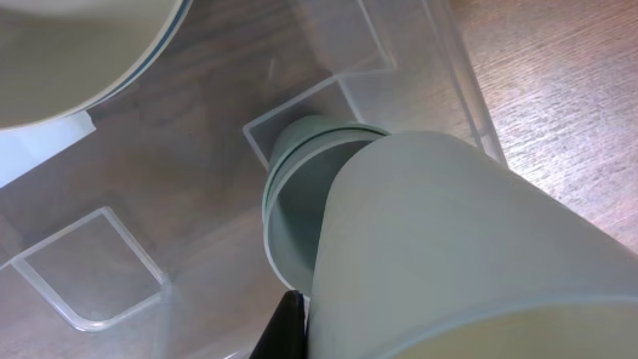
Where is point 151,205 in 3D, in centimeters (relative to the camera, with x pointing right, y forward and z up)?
(-11.1, 26.0, -1.7)

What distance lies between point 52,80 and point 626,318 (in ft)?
0.746

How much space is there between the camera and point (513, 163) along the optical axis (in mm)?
296

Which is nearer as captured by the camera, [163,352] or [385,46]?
[385,46]

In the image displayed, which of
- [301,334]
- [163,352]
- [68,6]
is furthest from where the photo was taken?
[163,352]

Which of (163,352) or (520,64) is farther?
(163,352)

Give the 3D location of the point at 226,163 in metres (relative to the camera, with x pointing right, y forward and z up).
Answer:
(-0.061, 0.259, 0.011)

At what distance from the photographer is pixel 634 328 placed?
87 millimetres

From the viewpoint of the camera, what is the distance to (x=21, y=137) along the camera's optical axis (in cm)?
23.0

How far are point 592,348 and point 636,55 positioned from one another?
286 mm

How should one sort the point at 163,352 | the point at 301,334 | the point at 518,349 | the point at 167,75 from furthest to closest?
1. the point at 163,352
2. the point at 167,75
3. the point at 518,349
4. the point at 301,334

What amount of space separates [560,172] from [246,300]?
261mm

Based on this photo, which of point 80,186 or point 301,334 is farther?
point 80,186

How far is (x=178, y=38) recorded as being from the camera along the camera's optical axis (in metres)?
0.231

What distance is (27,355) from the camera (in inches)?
11.02

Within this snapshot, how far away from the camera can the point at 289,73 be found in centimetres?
24.8

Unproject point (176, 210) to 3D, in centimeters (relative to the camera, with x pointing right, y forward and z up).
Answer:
(-9.6, 26.4, -2.1)

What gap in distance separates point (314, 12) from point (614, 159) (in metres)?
0.262

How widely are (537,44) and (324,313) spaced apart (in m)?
0.274

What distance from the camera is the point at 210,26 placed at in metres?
0.231

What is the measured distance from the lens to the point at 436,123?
0.905 feet

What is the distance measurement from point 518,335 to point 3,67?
24.3 cm

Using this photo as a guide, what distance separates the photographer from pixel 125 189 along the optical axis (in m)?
0.254
